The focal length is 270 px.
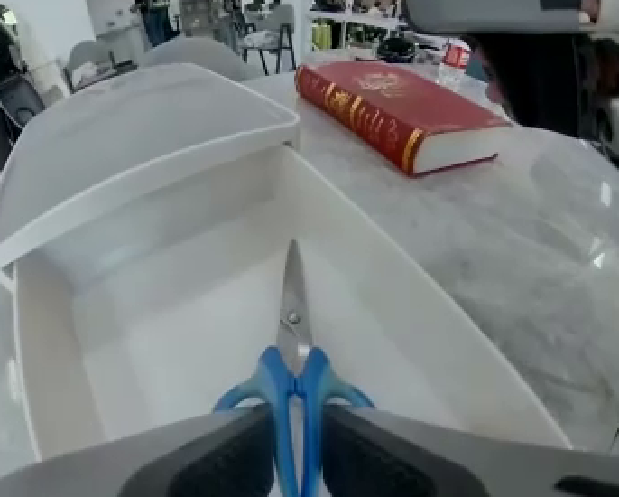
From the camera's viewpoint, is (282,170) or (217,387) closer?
(217,387)

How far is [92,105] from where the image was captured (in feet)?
0.679

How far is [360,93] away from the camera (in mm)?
317

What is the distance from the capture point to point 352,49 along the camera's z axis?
2489 millimetres

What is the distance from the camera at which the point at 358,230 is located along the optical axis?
0.139 meters

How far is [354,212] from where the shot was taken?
5.38 inches

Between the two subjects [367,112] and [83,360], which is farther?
[367,112]

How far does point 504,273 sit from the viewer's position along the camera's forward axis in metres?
0.197

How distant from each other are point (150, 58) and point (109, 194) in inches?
27.00

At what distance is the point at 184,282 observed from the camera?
0.160m

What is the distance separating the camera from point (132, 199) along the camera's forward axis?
0.121 m

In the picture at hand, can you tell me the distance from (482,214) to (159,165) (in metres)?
0.271

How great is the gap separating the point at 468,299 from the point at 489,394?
91 millimetres

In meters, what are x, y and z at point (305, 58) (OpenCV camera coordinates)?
(-0.019, -2.007, 2.627)

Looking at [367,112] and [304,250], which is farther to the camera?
[367,112]

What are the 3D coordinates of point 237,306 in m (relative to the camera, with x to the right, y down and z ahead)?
(-0.042, 0.034, 0.155)

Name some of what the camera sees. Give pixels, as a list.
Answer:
- scissors (295, 380)

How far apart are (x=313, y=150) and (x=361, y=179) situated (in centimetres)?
7.3
